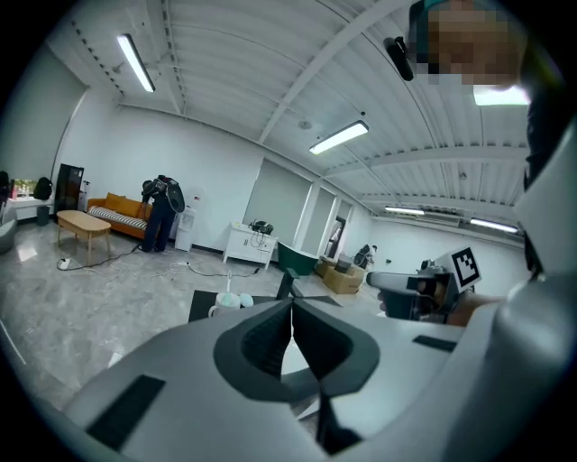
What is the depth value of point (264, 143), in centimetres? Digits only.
272.0

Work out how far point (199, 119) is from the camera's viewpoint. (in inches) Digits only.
80.4

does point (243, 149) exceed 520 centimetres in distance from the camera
no

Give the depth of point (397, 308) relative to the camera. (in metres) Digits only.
0.186

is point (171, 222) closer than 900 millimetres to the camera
no

